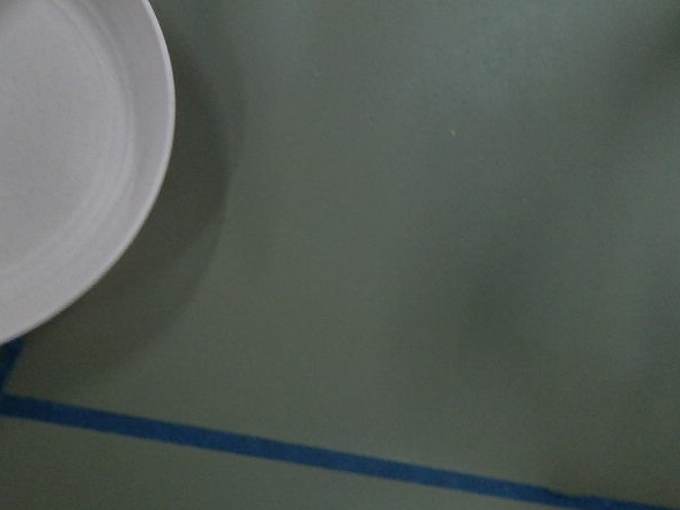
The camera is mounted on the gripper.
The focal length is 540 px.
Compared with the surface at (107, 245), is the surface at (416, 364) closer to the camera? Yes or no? no
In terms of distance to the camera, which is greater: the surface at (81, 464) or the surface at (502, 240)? the surface at (502, 240)
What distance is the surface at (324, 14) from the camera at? 29.7 cm
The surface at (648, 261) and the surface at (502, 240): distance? 9.9 cm
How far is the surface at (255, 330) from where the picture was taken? 27.5 cm
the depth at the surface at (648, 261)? 33.1 cm
